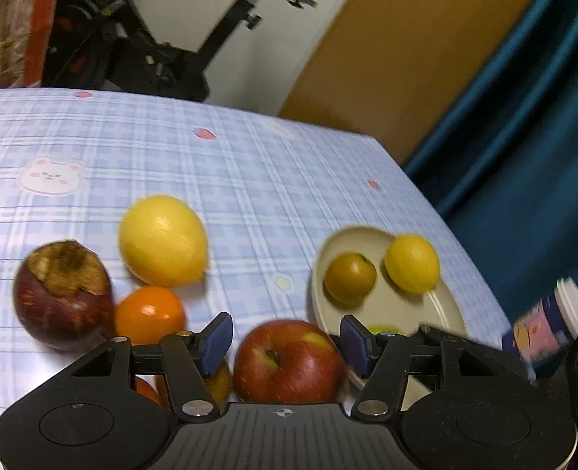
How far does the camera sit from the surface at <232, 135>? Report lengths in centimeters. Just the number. 36.5
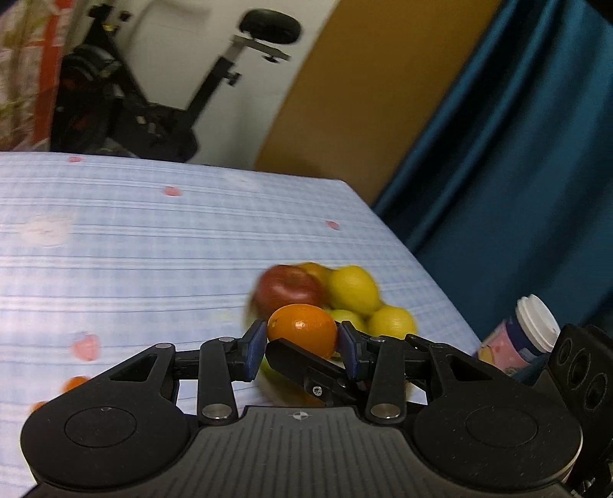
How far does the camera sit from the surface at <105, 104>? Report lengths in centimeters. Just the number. 77.1
